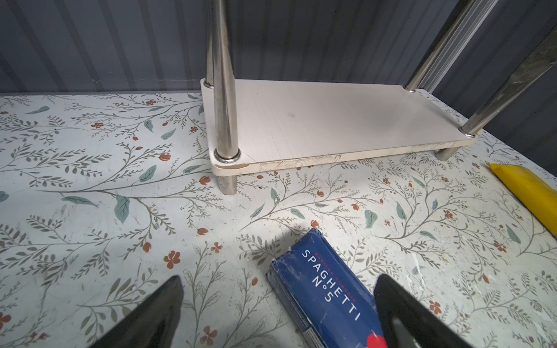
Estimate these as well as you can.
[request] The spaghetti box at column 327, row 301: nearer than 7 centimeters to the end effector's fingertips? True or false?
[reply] false
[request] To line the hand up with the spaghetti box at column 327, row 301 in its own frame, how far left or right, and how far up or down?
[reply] 4.4 centimeters to the right, 8.3 centimeters down
